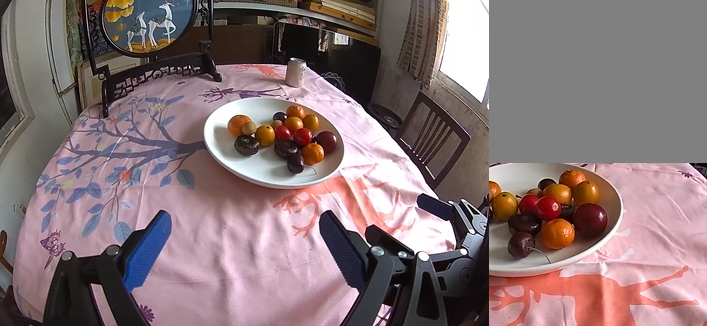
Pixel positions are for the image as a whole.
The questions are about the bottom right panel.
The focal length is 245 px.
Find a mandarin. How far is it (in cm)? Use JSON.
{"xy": [557, 233], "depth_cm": 25.8}
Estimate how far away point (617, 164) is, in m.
0.433
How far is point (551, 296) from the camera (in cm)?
24.1
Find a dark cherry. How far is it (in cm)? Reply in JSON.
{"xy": [520, 245], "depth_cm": 25.2}
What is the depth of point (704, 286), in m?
0.241
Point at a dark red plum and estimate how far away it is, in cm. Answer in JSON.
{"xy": [590, 219], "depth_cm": 26.9}
